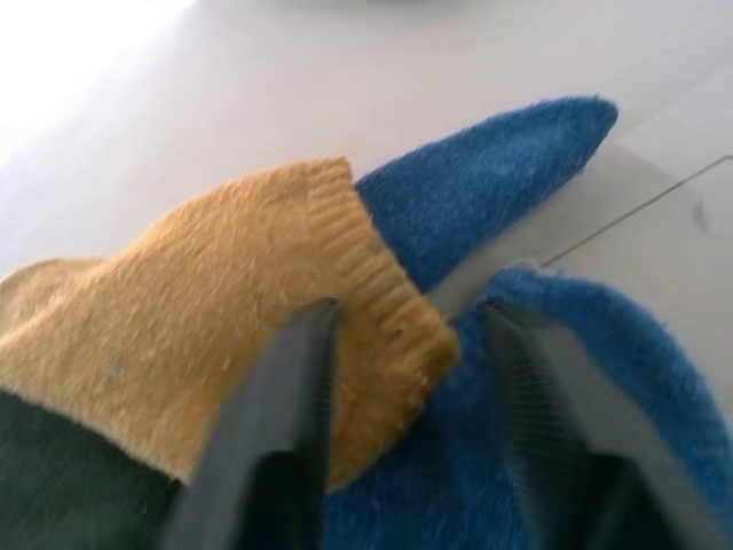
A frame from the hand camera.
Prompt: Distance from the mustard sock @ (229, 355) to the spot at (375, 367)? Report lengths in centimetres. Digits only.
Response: 3.0

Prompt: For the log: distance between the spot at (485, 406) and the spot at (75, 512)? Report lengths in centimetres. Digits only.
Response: 9.2

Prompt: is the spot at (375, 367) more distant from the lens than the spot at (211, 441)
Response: yep

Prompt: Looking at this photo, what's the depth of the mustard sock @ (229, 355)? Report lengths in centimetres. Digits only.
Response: 9.3

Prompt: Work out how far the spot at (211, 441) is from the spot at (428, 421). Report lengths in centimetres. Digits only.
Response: 5.1

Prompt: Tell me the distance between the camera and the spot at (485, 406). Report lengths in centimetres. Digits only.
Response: 9.4

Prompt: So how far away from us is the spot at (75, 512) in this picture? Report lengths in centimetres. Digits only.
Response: 9.9

